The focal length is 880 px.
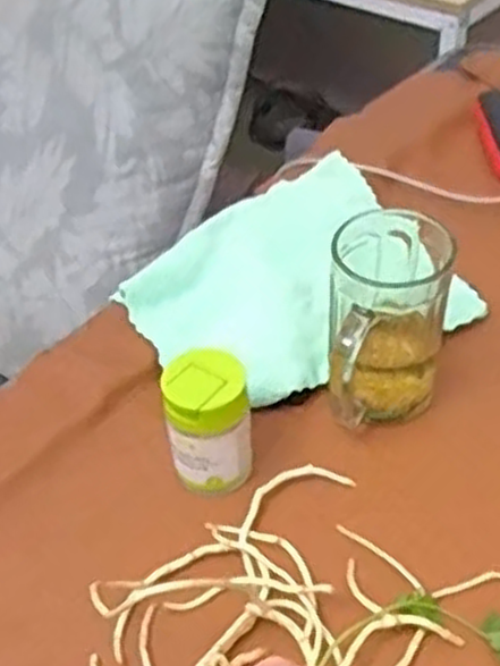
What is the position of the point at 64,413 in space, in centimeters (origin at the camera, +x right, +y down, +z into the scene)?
(-12.4, 5.4, 57.6)

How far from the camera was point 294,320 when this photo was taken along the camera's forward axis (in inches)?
24.32

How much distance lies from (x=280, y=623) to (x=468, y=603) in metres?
0.104

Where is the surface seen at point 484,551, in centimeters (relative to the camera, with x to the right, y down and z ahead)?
(13.9, 13.0, 51.6)

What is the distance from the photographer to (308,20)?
1559 mm

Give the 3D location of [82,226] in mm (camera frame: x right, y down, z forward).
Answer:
(-205, -128, 1082)

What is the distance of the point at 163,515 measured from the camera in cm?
51.5

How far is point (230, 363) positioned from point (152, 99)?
59.2 centimetres

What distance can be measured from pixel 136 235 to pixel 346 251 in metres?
0.570

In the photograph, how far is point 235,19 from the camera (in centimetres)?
98.1

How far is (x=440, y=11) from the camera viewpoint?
1.016 metres

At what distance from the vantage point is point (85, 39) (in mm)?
1044

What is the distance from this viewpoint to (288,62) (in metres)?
1.593

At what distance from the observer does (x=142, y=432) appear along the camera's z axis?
56.2 centimetres

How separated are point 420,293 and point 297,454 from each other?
0.125m

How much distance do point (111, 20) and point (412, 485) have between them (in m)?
0.712

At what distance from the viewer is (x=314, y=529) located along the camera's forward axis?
0.517m
